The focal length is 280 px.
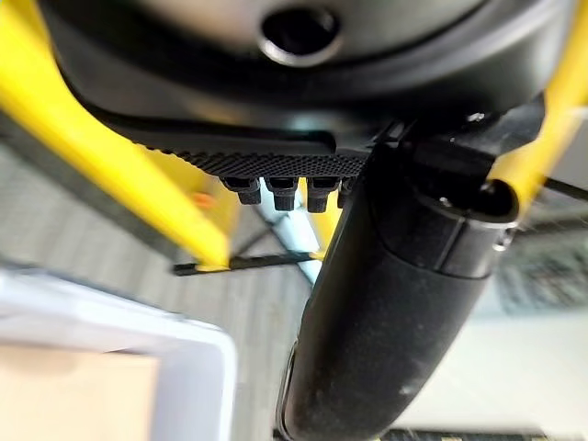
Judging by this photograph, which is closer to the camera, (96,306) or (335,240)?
(335,240)

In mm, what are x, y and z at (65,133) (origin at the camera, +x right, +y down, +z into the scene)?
(-379, -153, 433)

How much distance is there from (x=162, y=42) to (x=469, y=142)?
0.187ft

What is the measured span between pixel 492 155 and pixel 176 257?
94.4cm

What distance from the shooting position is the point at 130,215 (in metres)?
0.747

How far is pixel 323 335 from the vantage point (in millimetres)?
71

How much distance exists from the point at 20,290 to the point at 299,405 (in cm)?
18.3

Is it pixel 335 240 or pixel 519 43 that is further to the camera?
pixel 335 240

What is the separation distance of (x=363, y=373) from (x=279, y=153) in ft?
0.192

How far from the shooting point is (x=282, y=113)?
5.5 cm

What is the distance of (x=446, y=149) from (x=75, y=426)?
1.119 ft

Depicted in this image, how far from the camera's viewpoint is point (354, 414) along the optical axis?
0.077 m

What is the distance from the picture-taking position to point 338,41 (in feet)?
0.148

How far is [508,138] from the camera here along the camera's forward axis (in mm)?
54

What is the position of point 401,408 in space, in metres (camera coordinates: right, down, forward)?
(0.026, 0.049, 0.076)

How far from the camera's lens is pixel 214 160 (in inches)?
3.11

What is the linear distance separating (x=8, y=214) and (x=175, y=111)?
0.685m

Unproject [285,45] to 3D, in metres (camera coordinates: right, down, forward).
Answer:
(-0.004, -0.031, 0.047)

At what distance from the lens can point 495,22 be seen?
41 mm

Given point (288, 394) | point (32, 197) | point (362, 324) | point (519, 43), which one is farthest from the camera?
point (32, 197)

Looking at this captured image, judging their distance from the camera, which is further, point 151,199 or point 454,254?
point 151,199

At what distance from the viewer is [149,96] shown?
55 millimetres

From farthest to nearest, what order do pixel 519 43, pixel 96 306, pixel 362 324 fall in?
pixel 96 306
pixel 362 324
pixel 519 43
